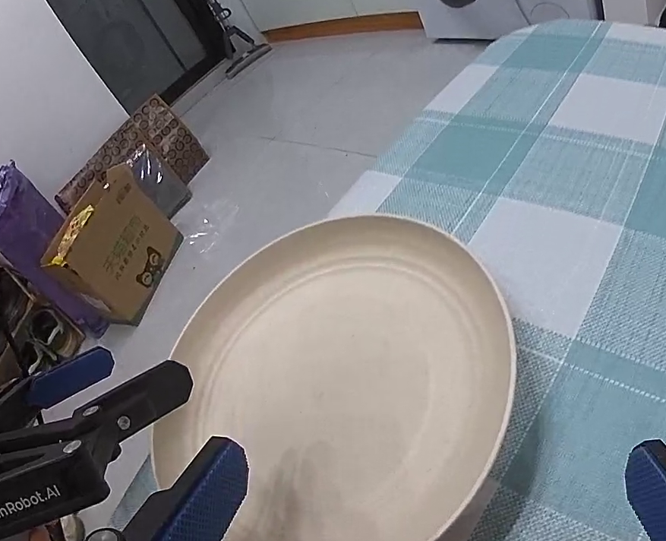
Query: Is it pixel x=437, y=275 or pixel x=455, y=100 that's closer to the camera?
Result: Pixel x=437, y=275.
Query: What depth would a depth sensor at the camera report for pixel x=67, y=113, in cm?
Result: 132.4 cm.
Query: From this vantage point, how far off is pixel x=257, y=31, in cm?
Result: 226.8 cm.
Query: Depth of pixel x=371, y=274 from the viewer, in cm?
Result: 25.3 cm.
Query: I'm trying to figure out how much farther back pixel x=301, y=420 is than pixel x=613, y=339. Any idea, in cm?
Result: 4.9 cm.
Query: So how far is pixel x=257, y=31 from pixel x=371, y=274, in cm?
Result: 243.6 cm.
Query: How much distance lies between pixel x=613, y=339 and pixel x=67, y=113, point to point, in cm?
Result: 164.6 cm.
